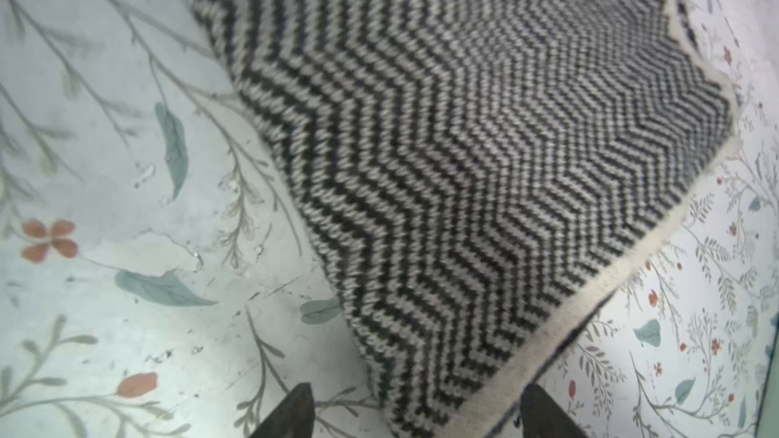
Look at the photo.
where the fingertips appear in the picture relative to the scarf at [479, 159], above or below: Below
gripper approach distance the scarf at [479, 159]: 3.8 in
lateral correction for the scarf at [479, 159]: Right
